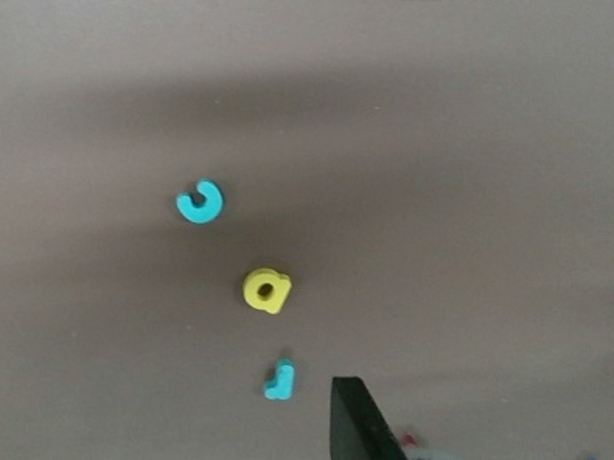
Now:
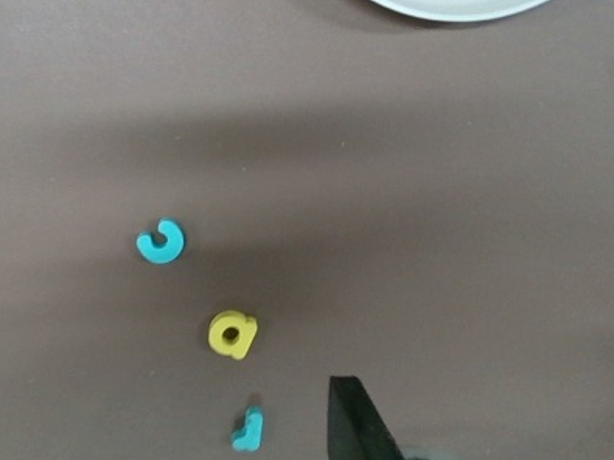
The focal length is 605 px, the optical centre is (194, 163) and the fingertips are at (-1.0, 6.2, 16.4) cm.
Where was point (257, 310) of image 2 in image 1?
[290, 267]
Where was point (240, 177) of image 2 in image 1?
[277, 140]
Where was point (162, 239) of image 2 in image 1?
[202, 199]
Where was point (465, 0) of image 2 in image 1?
out of view
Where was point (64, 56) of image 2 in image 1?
[107, 21]
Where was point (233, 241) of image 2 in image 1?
[270, 201]
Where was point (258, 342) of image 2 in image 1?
[291, 298]
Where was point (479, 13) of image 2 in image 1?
out of view
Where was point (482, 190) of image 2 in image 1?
[508, 152]
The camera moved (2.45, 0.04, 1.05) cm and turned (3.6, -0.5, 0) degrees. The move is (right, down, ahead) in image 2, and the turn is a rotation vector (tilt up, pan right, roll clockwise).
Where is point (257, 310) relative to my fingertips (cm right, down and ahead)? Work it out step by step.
Match in image 1: (290, 267)
Lens distortion: small
Corrected for the turn = (290, 267) rotated by (-3.6, 0.5, 0) degrees = (297, 307)
Disparity in x = 297 − 257 = 40 px
Pixels from centre = 297 − 194 = 103 px
Depth = (focal length × move right − pixels from centre × move ahead) / disparity = (605 × 2.45 − 103 × 1.05) / 40 = (1482.25 − 108.15) / 40 = 1374.1 / 40 = 34.4 cm
Right of the camera = (x − centre x) × depth / focal length = (257 − 194) × 34.4 / 605 = 3.6 cm
Down from the camera = (y − centre y) × depth / focal length = (310 − 163) × 34.4 / 605 = 8.4 cm
From the fingertips = (right, down, depth) − fingertips = (3.6, 8.4, 34.4) − (-1.0, 6.2, 16.4) = (4.6, 2.2, 18.0) cm
Is that point where the fingertips would close? no
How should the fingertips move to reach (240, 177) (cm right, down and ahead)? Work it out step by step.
Match in image 1: (277, 140)
Lens distortion: small
Corrected for the turn = (277, 140) rotated by (-3.6, 0.5, 0) degrees = (282, 178)
Disparity in x = 282 − 240 = 42 px
Pixels from centre = 282 − 194 = 88 px
Depth = (focal length × move right − pixels from centre × move ahead) / disparity = (605 × 2.45 − 88 × 1.05) / 42 = (1482.25 − 92.4) / 42 = 1389.85 / 42 = 33.1 cm
Right of the camera = (x − centre x) × depth / focal length = (240 − 194) × 33.1 / 605 = 2.5 cm
Down from the camera = (y − centre y) × depth / focal length = (177 − 163) × 33.1 / 605 = 0.8 cm
From the fingertips = (right, down, depth) − fingertips = (2.5, 0.8, 33.1) − (-1.0, 6.2, 16.4) = (3.5, -5.4, 16.7) cm
Is that point where the fingertips would close? no
